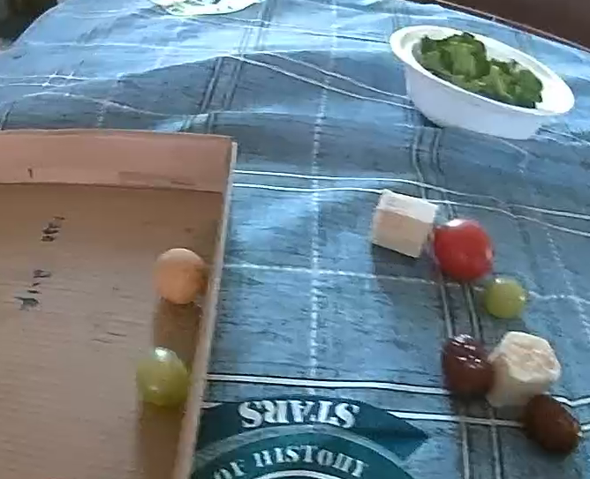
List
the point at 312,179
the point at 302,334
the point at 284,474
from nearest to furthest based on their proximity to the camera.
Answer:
the point at 284,474, the point at 302,334, the point at 312,179

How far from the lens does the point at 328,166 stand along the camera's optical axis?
1.157 feet

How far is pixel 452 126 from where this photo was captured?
0.392m

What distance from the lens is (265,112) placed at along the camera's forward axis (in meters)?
0.389

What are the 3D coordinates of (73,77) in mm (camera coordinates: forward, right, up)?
(422, -181, 146)

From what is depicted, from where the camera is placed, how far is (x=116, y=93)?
0.373 meters

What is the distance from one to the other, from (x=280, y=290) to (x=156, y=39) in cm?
33.7

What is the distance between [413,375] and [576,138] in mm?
323

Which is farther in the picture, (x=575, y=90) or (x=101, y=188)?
(x=575, y=90)

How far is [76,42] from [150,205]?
27.5 centimetres

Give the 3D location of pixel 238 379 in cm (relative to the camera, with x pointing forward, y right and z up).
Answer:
(22.6, -2.4, -6.0)

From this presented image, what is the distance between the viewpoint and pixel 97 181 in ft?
1.030

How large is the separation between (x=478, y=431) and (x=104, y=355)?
0.168m

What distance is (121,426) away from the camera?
0.199 meters

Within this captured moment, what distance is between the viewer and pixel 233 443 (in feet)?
0.666

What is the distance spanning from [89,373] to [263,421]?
3.07 inches

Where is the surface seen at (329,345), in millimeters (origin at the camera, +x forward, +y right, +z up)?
(245, 16, -48)

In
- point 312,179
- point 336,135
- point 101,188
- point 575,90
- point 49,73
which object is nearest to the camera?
point 101,188

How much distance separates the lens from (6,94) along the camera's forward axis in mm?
390

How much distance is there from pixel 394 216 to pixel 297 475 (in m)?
0.144

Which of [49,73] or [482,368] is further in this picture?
[49,73]

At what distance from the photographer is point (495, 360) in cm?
22.5

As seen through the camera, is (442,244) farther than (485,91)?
No
